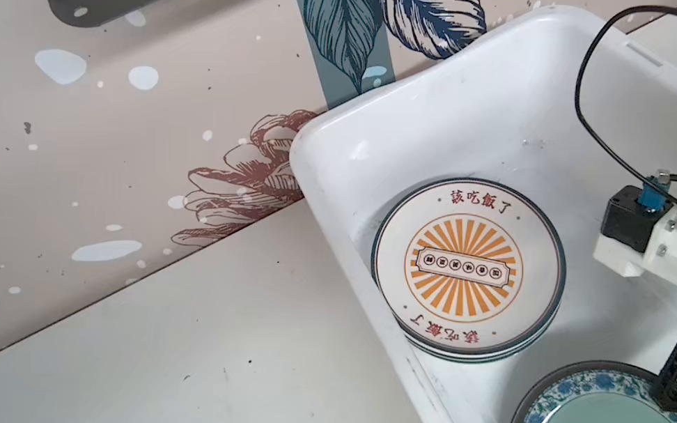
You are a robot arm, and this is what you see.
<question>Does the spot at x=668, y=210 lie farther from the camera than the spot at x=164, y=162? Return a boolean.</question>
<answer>False</answer>
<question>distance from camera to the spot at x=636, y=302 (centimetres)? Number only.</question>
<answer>41.9</answer>
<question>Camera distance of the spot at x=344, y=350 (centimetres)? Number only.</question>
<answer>45.8</answer>
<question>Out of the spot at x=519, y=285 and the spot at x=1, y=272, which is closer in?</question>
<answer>spot at x=519, y=285</answer>
